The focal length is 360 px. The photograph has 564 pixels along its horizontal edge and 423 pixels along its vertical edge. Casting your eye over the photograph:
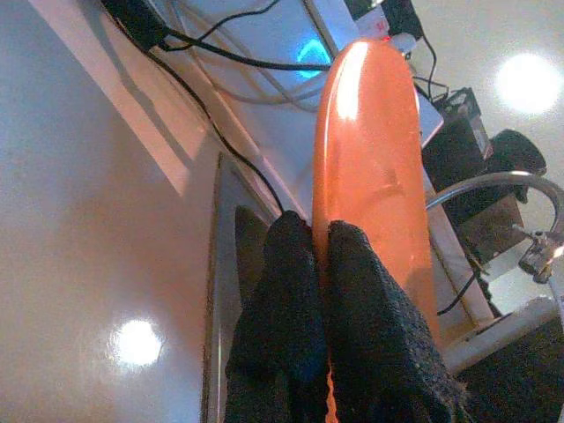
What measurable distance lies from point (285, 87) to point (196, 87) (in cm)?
12.1

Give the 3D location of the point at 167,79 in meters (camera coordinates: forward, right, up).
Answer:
(0.409, -0.135, 0.156)

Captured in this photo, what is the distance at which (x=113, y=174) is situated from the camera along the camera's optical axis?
0.184 meters

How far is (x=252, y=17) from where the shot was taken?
17.17 inches

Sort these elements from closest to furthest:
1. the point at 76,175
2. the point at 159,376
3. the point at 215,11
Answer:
the point at 159,376
the point at 76,175
the point at 215,11

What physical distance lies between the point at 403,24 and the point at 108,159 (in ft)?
1.662

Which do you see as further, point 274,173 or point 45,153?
point 274,173

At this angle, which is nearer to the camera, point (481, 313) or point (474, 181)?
point (474, 181)

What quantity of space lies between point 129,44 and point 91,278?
0.302 metres

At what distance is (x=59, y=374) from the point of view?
0.098 m

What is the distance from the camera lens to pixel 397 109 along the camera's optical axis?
178 mm

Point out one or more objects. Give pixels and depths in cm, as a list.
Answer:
- plate (370, 175): 16.4 cm

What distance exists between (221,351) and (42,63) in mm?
176

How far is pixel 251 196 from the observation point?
17.93 inches

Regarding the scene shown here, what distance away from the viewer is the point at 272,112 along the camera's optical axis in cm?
50.8

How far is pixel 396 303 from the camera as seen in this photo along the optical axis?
66mm

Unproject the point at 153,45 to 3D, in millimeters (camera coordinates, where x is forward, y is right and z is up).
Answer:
(393, -145, 189)

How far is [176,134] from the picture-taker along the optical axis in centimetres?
32.1
